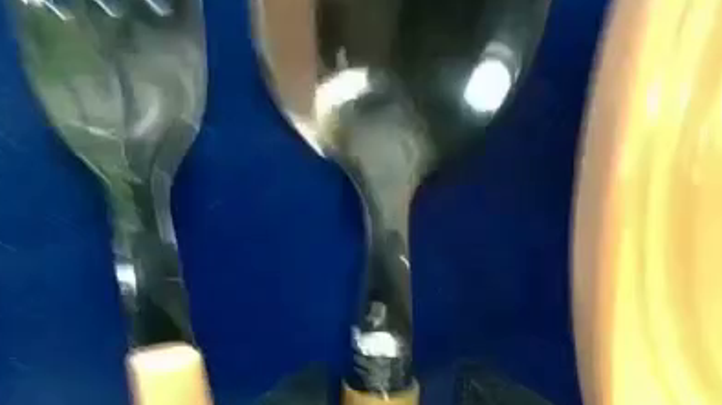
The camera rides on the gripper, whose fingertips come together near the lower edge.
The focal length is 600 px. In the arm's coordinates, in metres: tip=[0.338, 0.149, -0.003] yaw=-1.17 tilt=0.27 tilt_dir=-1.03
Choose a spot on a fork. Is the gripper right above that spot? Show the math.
Fork: pixel (129, 171)
Spot straight below the gripper: (398, 389)
Error right in the image ~ -0.043 m
Error up in the image ~ 0.042 m
Image right, in the arm's axes = (cos(yaw), sin(yaw)) = (cos(-1.17), sin(-1.17)) = (0.390, -0.921)
Image up, in the arm's axes = (-sin(yaw), cos(yaw)) = (0.921, 0.390)
Move = error right * image right + error up * image up = -0.043 * (0.390, -0.921) + 0.042 * (0.921, 0.390) = (0.022, 0.056) m
Goal = tip + move = (0.338, 0.149) + (0.022, 0.056) = (0.360, 0.205) m
Length of the move = sqrt(0.022**2 + 0.056**2) = 0.060 m
Lined up (within 0.02 m)? 0.060 >= 0.02, so no
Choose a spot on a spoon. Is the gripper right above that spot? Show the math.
Spoon: pixel (385, 118)
Spot straight below the gripper: (398, 389)
Error right in the image ~ -0.004 m
Error up in the image ~ 0.049 m
Image right, in the arm's axes = (cos(yaw), sin(yaw)) = (cos(-1.17), sin(-1.17)) = (0.390, -0.921)
Image up, in the arm's axes = (-sin(yaw), cos(yaw)) = (0.921, 0.390)
Move = error right * image right + error up * image up = -0.004 * (0.390, -0.921) + 0.049 * (0.921, 0.390) = (0.044, 0.023) m
Goal = tip + move = (0.338, 0.149) + (0.044, 0.023) = (0.382, 0.172) m
Length of the move = sqrt(0.044**2 + 0.023**2) = 0.050 m
Lined up (within 0.02 m)? 0.050 >= 0.02, so no
